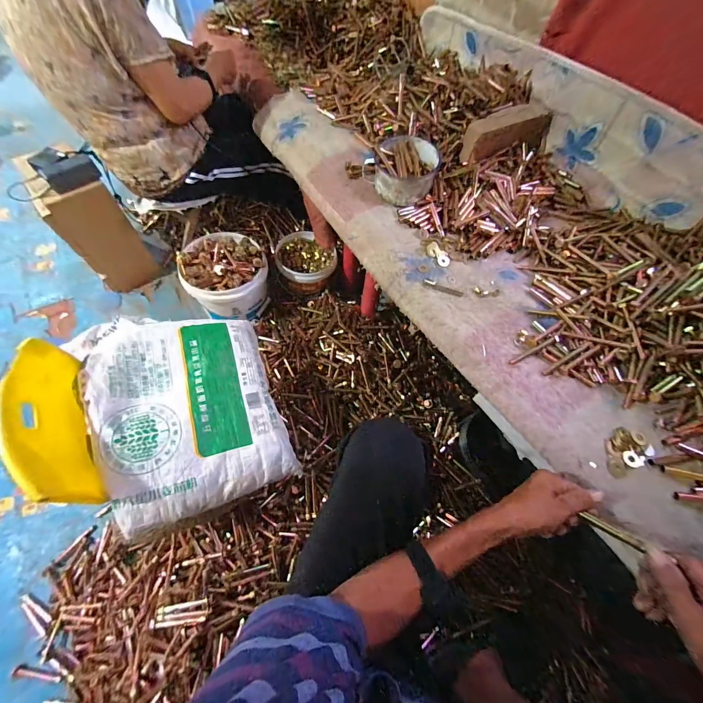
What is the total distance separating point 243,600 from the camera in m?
0.665

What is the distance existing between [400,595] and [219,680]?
0.201 meters

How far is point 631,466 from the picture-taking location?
472 mm

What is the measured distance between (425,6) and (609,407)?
138.5cm

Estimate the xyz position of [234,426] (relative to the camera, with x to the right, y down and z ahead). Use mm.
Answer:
(-243, 156, 639)

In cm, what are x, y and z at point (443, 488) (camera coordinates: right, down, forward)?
(23.8, 35.5, 79.7)

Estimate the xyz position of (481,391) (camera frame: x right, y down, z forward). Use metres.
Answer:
(0.231, 0.071, 0.546)

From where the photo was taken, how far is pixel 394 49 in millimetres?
1065

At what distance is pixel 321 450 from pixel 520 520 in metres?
0.554

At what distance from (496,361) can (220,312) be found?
2.768 feet

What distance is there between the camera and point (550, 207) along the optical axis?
80.5 cm

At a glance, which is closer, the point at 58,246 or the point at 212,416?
the point at 212,416

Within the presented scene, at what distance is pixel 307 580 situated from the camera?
701 mm

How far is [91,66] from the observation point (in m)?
0.698

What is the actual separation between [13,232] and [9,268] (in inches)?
9.94

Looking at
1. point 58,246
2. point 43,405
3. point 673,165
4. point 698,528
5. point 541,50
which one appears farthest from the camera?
point 58,246

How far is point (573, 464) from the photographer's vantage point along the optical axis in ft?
1.528

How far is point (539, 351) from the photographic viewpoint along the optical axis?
568 mm

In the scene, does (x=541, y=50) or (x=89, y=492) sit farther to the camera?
(x=541, y=50)

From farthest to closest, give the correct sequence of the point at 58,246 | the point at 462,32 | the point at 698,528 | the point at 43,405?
the point at 58,246, the point at 462,32, the point at 43,405, the point at 698,528

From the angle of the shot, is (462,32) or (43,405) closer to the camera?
(43,405)

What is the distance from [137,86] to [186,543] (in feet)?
3.713

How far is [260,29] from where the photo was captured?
1.217m
